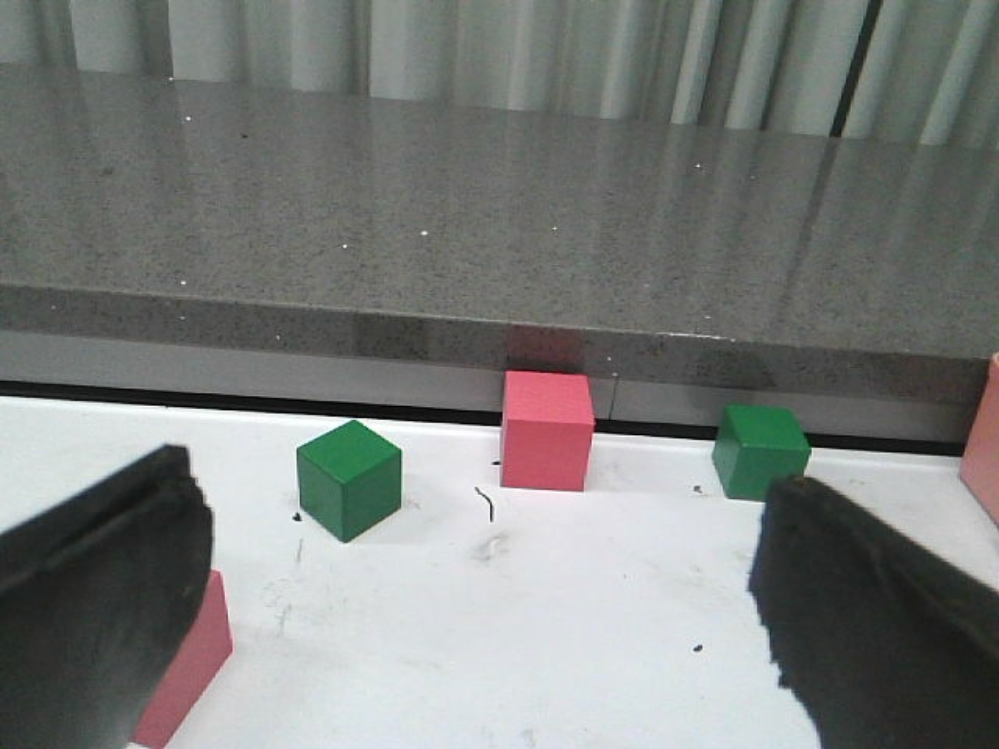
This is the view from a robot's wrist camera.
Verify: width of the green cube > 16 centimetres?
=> No.
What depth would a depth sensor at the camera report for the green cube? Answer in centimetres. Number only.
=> 52.1
